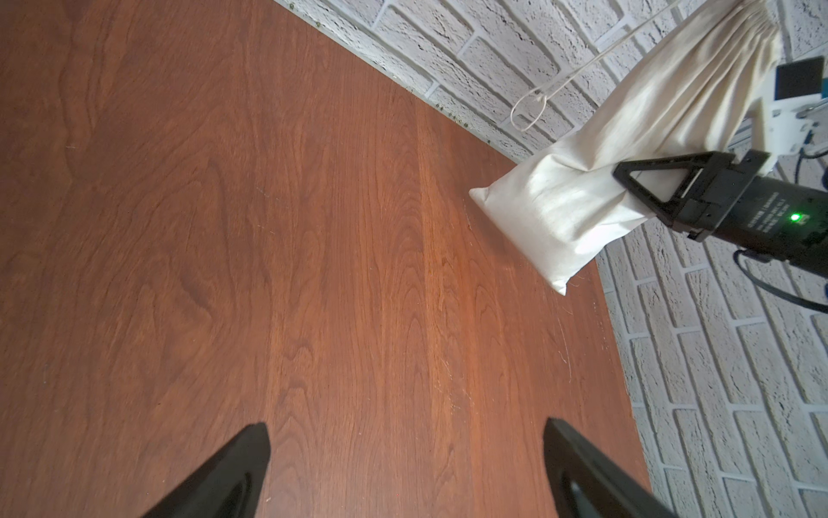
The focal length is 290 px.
Query: how much left or right till im lined up with the cream cloth sack
(Unit: m)
Result: 0.184 meters right.
Query: Moving forward 0.1 meters along where it's aimed, does the hand stay short of the cream cloth sack?
Result: Yes.
